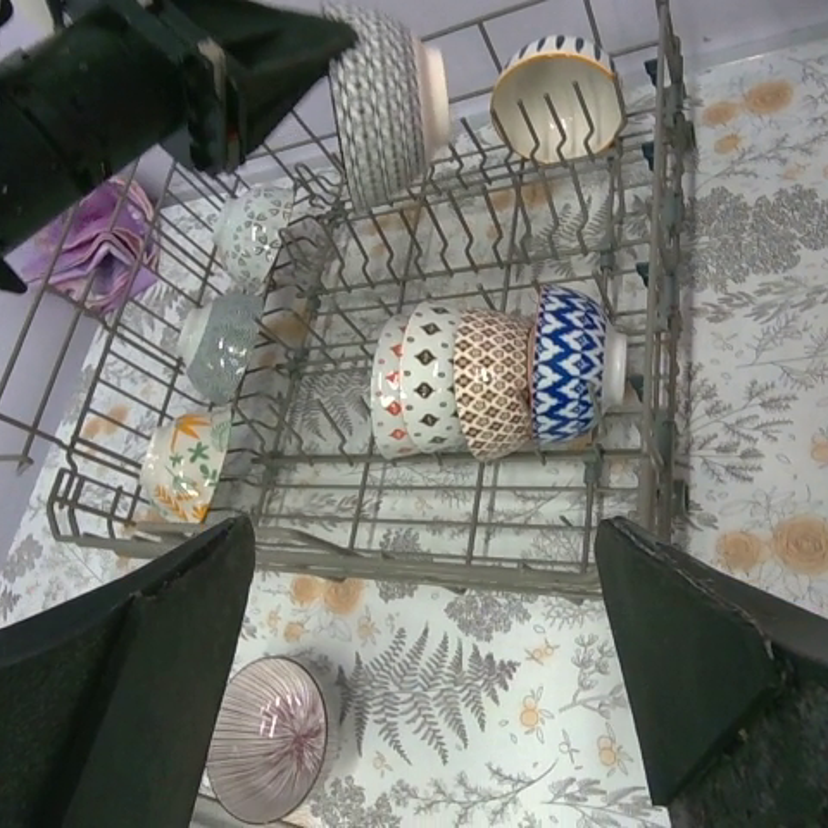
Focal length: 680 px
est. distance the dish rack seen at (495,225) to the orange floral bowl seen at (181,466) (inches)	14.1
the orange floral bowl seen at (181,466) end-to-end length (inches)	3.8
